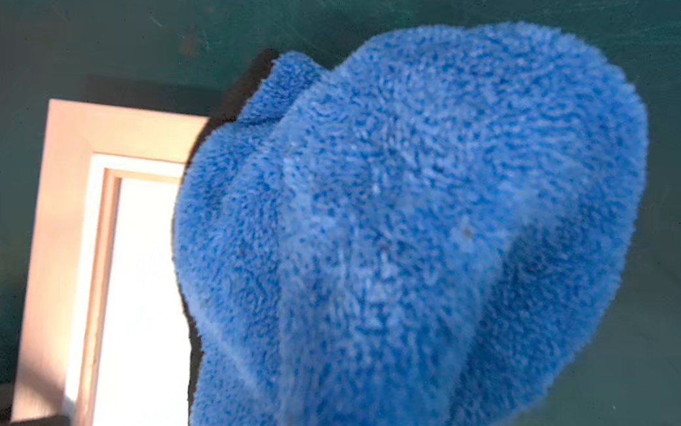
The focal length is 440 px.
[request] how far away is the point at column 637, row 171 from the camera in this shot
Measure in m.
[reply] 0.077 m.
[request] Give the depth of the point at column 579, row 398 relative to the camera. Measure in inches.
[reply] 7.1 in.
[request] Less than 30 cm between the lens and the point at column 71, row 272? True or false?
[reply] True.
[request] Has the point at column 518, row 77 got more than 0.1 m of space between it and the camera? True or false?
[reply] False.
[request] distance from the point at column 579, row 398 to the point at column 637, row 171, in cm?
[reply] 13.3 cm.
